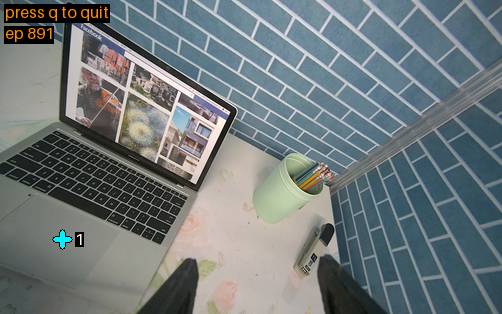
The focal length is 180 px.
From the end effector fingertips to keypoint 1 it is 35.4 cm.
